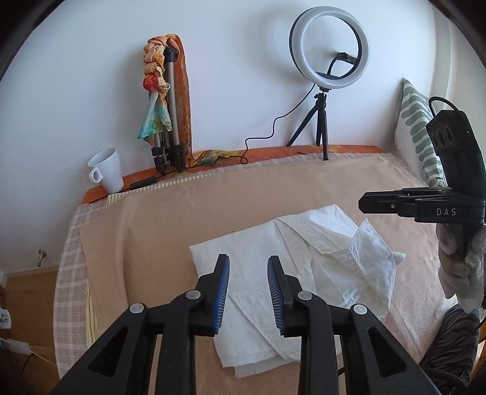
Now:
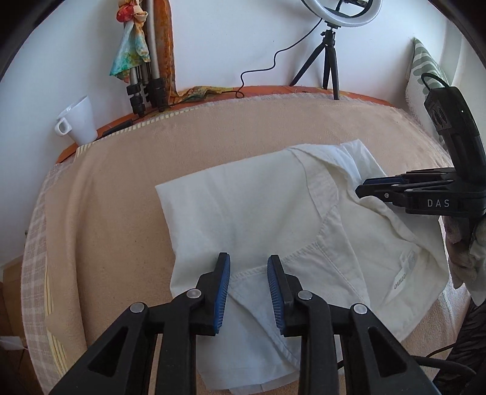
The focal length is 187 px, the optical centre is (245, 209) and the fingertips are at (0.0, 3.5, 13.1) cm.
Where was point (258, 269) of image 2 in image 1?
[256, 289]
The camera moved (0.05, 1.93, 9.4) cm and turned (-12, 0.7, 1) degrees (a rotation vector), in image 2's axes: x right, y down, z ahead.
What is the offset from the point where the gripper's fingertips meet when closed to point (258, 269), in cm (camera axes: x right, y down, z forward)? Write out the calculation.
Same point in image 1: (256, 289)
Lens distortion: too large to triangulate
Estimated depth: about 13.3 cm
Right of the camera = (x - centre x) * depth / focal length = (258 - 245) * 13.3 / 187 = 0.9 cm
Down from the camera = (y - centre y) * depth / focal length = (269 - 209) * 13.3 / 187 = 4.3 cm
From the fingertips = (right, down, depth) - fingertips = (0.9, 4.3, 13.3) - (0.0, 3.5, 13.1) = (0.9, 0.8, 0.2) cm
Between the fingers? yes
